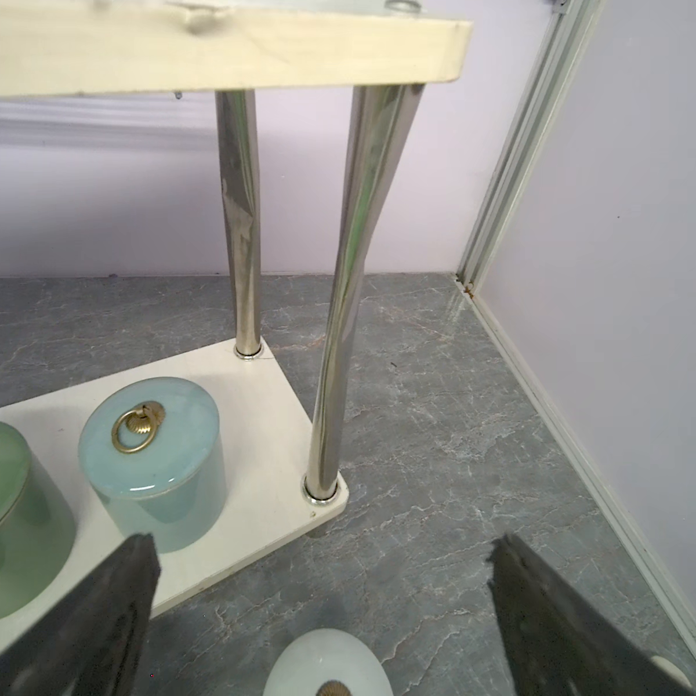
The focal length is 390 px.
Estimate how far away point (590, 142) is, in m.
0.454
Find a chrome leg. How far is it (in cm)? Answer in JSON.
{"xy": [383, 107], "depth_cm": 12.9}
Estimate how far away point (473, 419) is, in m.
0.472
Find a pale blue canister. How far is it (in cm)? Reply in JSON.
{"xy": [151, 453], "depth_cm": 22.2}
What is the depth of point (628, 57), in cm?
40.6
